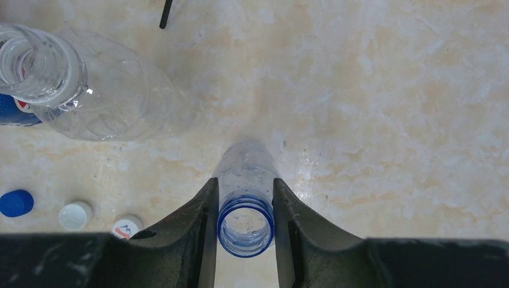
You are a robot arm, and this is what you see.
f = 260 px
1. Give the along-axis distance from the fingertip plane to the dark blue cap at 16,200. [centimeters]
Roughly 6.1 centimeters.
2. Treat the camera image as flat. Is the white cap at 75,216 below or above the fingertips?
In the camera image, the white cap at 75,216 is below the fingertips.
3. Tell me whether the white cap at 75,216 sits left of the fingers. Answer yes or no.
Yes.
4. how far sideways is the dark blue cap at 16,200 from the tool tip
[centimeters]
Maybe 26.7 centimeters left.
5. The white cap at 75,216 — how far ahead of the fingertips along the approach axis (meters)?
Estimated 0.048 meters.
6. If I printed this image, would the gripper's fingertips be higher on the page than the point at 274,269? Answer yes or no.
Yes.
